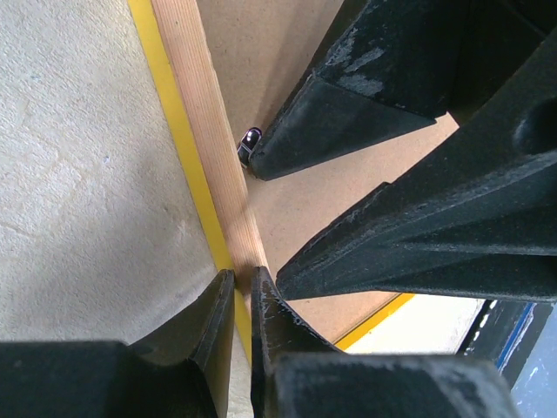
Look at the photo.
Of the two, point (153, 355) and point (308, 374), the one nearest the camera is point (308, 374).
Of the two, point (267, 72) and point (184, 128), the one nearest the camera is point (184, 128).
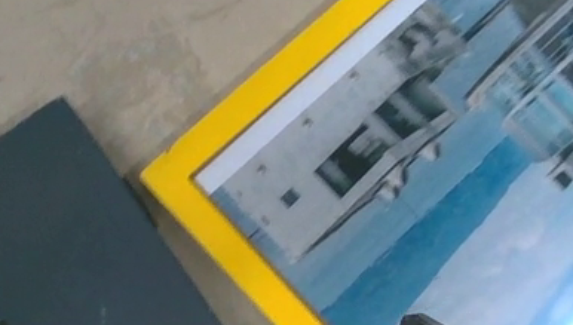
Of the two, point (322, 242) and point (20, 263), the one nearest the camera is point (20, 263).
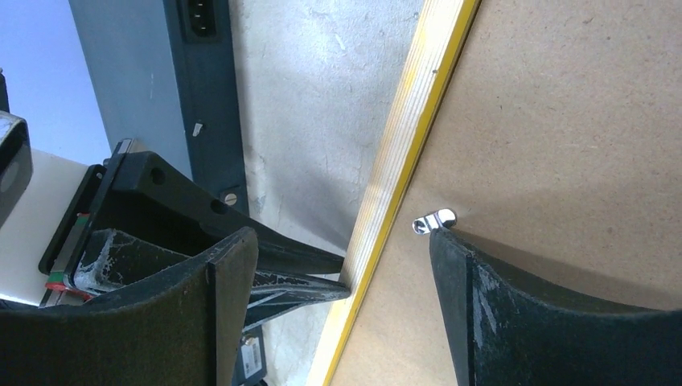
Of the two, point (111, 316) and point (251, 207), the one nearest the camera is point (111, 316).
